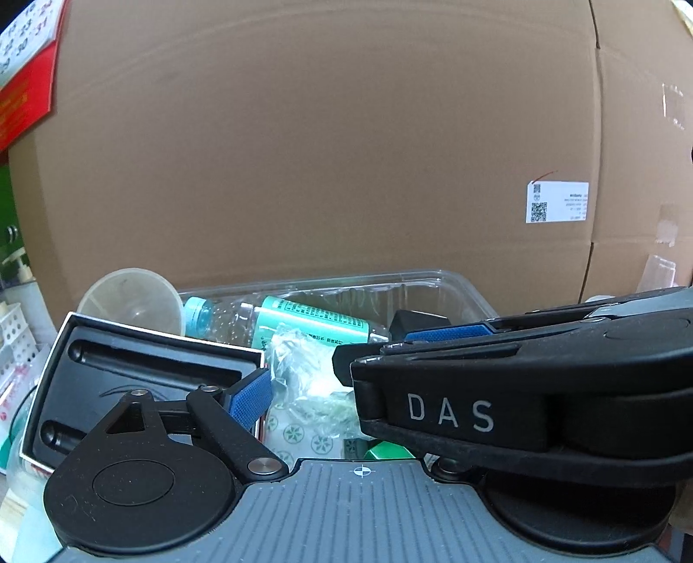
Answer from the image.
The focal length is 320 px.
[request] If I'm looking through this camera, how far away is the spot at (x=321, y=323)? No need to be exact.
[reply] Around 22 cm.
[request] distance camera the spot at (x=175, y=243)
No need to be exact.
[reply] Close to 25 cm.
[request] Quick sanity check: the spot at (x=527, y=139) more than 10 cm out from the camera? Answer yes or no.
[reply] Yes
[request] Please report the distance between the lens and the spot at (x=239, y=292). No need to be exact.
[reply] Its depth is about 26 cm.
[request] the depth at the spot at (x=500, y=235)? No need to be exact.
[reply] I'd say 27 cm.
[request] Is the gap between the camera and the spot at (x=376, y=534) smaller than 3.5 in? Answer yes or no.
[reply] Yes
